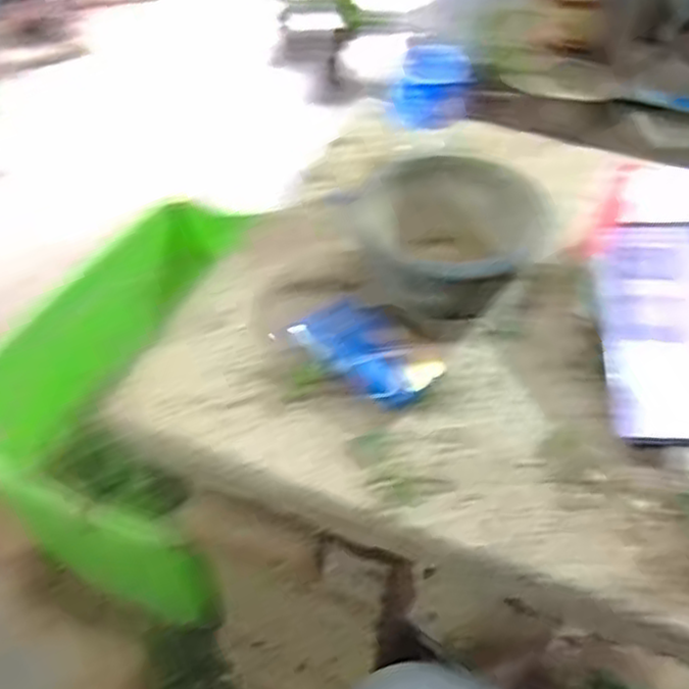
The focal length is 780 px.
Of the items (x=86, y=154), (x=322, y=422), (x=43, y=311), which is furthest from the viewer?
(x=86, y=154)

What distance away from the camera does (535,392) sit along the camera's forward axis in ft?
1.869

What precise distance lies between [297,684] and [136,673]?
0.227 metres

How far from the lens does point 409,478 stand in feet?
1.682

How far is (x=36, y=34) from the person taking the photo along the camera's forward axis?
7.617 ft

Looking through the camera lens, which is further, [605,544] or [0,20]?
[0,20]

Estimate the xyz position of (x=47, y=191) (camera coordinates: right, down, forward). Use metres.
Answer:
(-0.669, -0.345, 1.768)

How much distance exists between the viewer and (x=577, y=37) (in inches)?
78.67

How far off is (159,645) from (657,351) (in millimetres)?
810

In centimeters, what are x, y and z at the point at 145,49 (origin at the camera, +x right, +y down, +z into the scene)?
(-58.0, -86.0, 228.5)

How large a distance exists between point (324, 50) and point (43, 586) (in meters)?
1.655

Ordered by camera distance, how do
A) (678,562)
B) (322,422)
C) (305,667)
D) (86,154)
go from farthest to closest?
1. (86,154)
2. (305,667)
3. (322,422)
4. (678,562)

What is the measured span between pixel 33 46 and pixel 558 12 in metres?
1.517

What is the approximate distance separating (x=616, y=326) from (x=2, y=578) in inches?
39.25

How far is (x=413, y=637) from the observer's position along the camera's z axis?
96.9 centimetres

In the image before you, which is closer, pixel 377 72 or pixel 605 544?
pixel 605 544

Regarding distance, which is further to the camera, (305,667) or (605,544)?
(305,667)

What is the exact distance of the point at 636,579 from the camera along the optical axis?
46.1cm

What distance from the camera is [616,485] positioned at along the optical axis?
50.1 centimetres

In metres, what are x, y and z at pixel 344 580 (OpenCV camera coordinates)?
(0.000, 0.218, 0.721)

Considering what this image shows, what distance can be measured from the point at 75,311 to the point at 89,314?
19 mm

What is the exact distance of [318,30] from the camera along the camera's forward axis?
2.240m

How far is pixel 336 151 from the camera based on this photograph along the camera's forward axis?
2.563 ft
